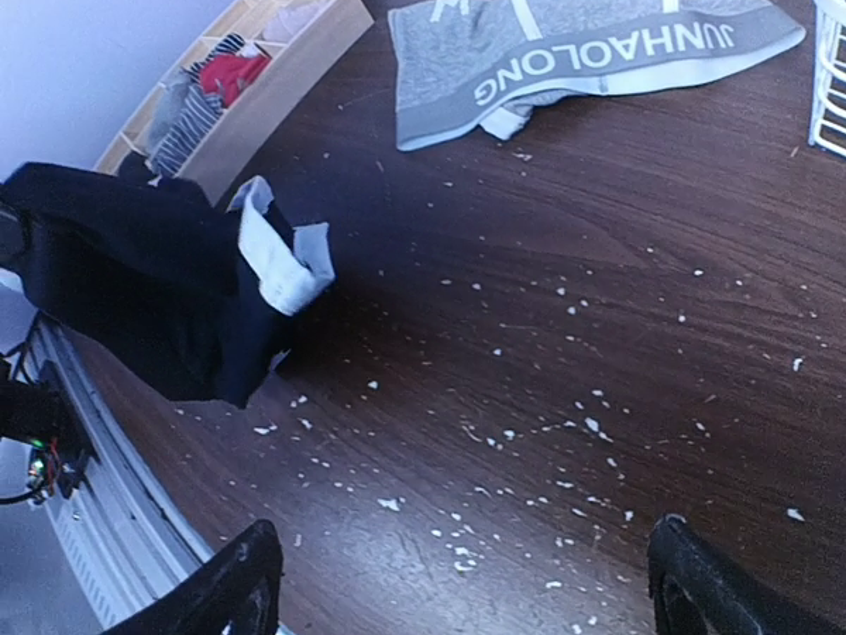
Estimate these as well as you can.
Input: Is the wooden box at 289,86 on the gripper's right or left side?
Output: left
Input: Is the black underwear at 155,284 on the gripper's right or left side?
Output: left
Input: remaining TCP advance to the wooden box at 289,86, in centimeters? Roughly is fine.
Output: 38 centimeters
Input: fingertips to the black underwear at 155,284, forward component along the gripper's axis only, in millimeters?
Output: 113 millimeters
